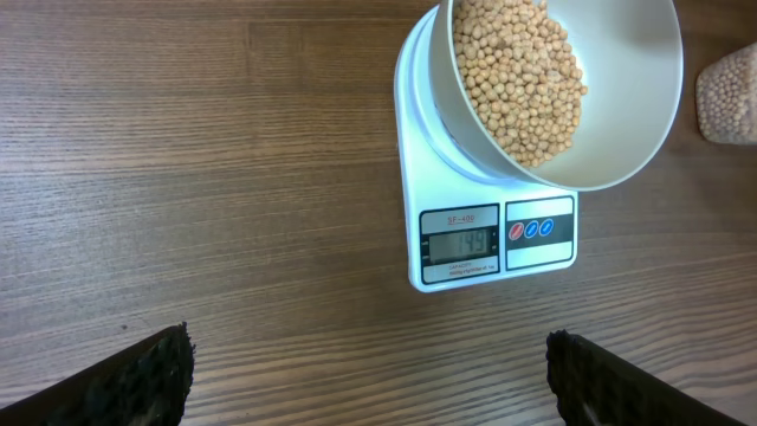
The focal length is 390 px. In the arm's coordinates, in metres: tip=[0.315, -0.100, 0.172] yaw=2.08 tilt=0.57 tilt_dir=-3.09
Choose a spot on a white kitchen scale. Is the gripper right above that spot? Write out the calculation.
White kitchen scale: at (490, 223)
Spot straight below the gripper: (306, 272)
Gap right in the image ≈ 0.136 m
Gap up in the image ≈ 0.037 m
Image right, in the arm's axes = (cos(yaw), sin(yaw)) = (cos(2.08), sin(2.08)) = (-0.487, 0.873)
Image up, in the arm's axes = (-sin(yaw), cos(yaw)) = (-0.873, -0.487)
Move = gap right × image right + gap up × image up = 0.136 × (-0.487, 0.873) + 0.037 × (-0.873, -0.487) = (-0.099, 0.101) m
New position = tip + move = (0.315, -0.100) + (-0.099, 0.101) = (0.216, 0.001) m
Distance to move = √((-0.099)² + 0.101²) = 0.141 m
Lined up (within 0.02 m)? 0.141 ≥ 0.02, so no
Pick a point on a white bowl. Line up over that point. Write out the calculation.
White bowl: at (623, 31)
Spot straight below the gripper: (306, 272)
Gap right in the image ≈ 0.206 m
Gap up in the image ≈ 0.170 m
Image right, in the arm's axes = (cos(yaw), sin(yaw)) = (cos(2.08), sin(2.08)) = (-0.487, 0.873)
Image up, in the arm's axes = (-sin(yaw), cos(yaw)) = (-0.873, -0.487)
Move = gap right × image right + gap up × image up = 0.206 × (-0.487, 0.873) + 0.170 × (-0.873, -0.487) = (-0.249, 0.097) m
New position = tip + move = (0.315, -0.100) + (-0.249, 0.097) = (0.066, -0.003) m
Distance to move = √((-0.249)² + 0.097²) = 0.267 m
Lined up before the move (within 0.02 m)? 0.267 ≥ 0.02, so no
